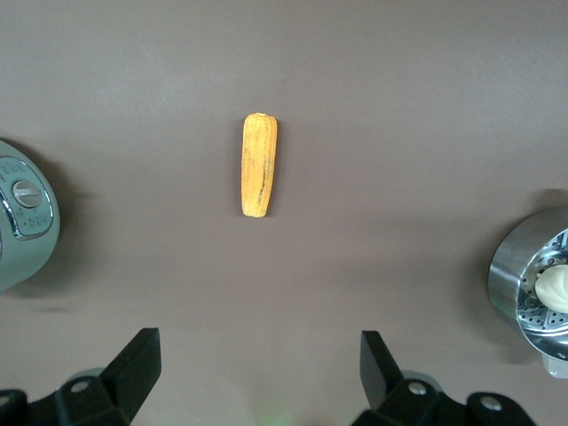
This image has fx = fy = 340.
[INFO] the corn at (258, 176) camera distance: 507 mm
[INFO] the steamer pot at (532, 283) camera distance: 580 mm
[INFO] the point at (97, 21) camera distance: 503 mm
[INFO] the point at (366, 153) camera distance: 540 mm
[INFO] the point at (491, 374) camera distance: 626 mm
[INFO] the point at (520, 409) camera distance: 93 mm
